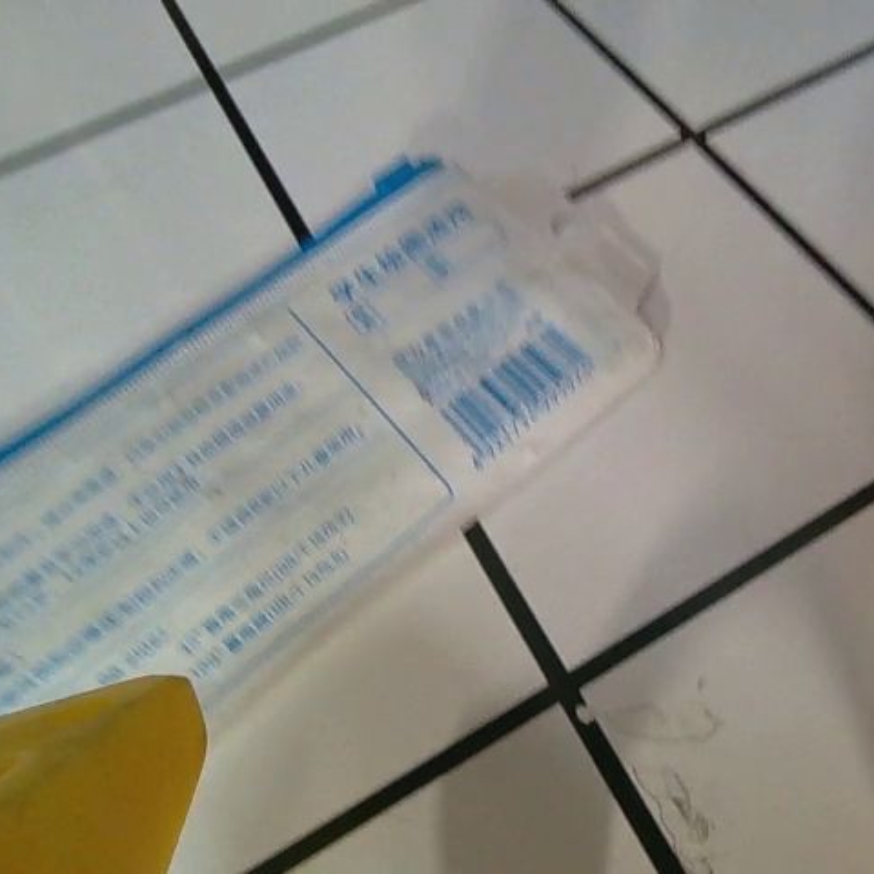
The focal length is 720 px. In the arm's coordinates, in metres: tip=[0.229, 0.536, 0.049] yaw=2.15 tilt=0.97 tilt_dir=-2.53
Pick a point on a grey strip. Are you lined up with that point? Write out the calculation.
Grey strip: pixel (55, 144)
Going straight down, the gripper lands at: (561, 743)
Offset right in the image ≈ -0.140 m
Offset up in the image ≈ 0.159 m
Image right, in the arm's axes = (cos(yaw), sin(yaw)) = (cos(2.15), sin(2.15)) = (-0.547, 0.837)
Image up, in the arm's axes = (-sin(yaw), cos(yaw)) = (-0.837, -0.547)
Move = offset right * image right + offset up * image up = -0.140 * (-0.547, 0.837) + 0.159 * (-0.837, -0.547) = (-0.057, -0.204) m
New position = tip + move = (0.229, 0.536) + (-0.057, -0.204) = (0.172, 0.332) m
Length of the move = sqrt((-0.057)^2 + (-0.204)^2) = 0.212 m
Lined up (within 0.02 m)? 0.212 >= 0.02, so no
